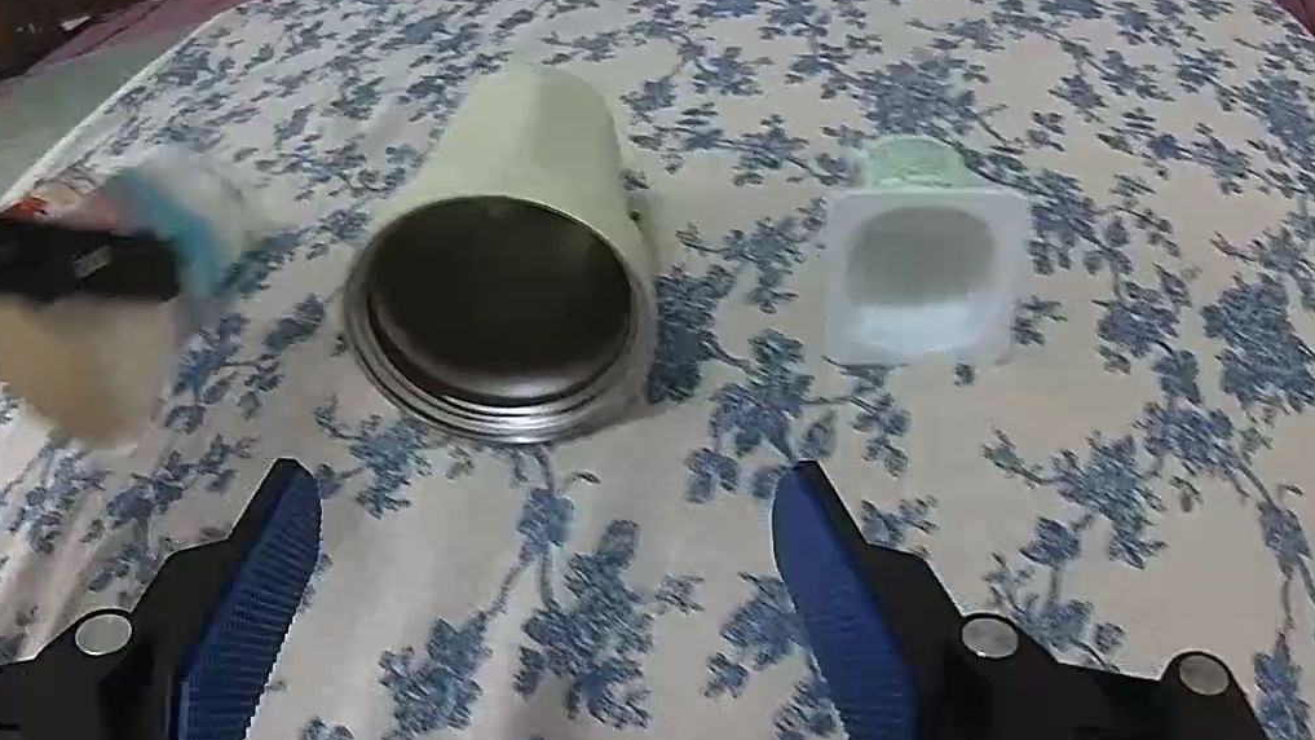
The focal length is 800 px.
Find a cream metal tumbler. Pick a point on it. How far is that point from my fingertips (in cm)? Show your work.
Where the fingertips would meet: pixel (553, 493), depth ≈ 12.9 cm
Cream metal tumbler: pixel (512, 269), depth ≈ 26.1 cm
Forward = object depth - fingertip depth = 26.1 - 12.9 = 13.2 cm
Right of the fingertips ≈ -1.2 cm
Down from the fingertips ≈ -3.8 cm
Distance = √(forward² + right² + down²) = √(13.2² + (-1.2)² + (-3.8)²) = 13.8 cm
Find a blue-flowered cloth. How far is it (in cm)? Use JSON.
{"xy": [1132, 437], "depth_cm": 19.2}
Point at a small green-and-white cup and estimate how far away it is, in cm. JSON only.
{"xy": [925, 255], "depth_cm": 22.5}
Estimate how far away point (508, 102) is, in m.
0.28
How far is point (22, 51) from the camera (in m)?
1.57
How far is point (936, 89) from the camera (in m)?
0.36
